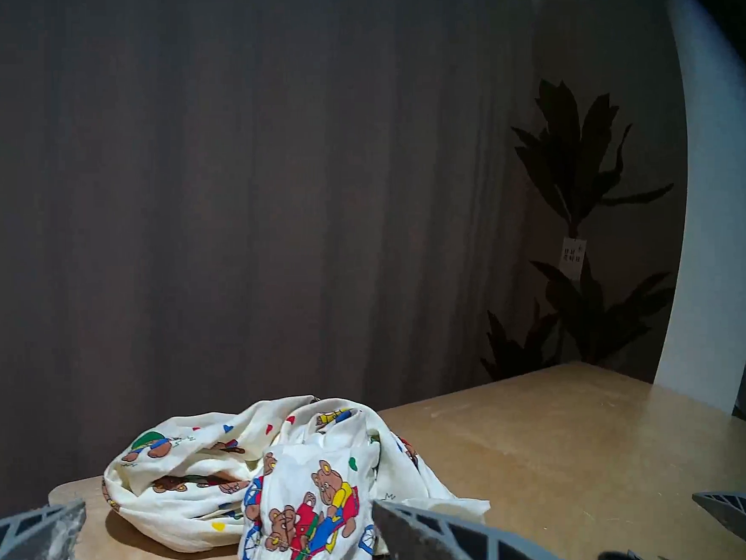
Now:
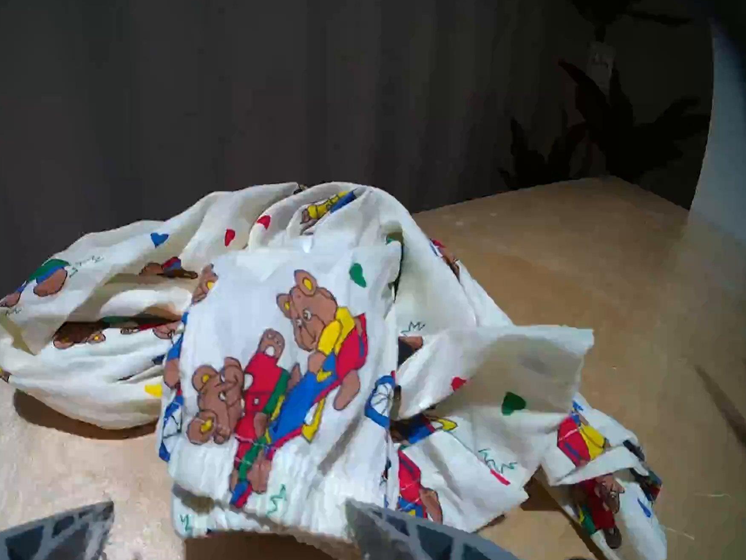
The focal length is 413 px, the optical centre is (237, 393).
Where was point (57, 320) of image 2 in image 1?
[159, 474]
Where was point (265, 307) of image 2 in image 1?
[306, 480]
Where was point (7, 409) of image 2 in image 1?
[102, 532]
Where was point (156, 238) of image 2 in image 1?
[226, 427]
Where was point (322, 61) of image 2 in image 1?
[329, 275]
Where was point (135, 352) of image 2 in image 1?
[206, 499]
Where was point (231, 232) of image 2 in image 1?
[270, 426]
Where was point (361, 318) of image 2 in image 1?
[355, 488]
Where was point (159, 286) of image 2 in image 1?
[222, 457]
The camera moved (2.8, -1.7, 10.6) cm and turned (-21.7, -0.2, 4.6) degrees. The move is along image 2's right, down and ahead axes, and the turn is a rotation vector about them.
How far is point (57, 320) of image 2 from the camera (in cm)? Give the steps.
In image 1: (159, 474)
Lens distortion: small
Corrected for the turn = (159, 474) rotated by (21.7, 0.2, -4.6) degrees = (161, 322)
Parallax in x = 161 - 57 = 104 px
Pixels from centre = 161 - 237 = -76 px
Depth = (focal length * move right - pixels from centre * move ahead) / parallax = (413 * 2.8 - (-76) * 10.6) / 104 = (1156.4 - (-805.6)) / 104 = 1962 / 104 = 18.9 cm
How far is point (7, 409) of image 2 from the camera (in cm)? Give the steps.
In image 1: (102, 532)
Lens distortion: too large to triangulate
Depth by eye: about 21.9 cm
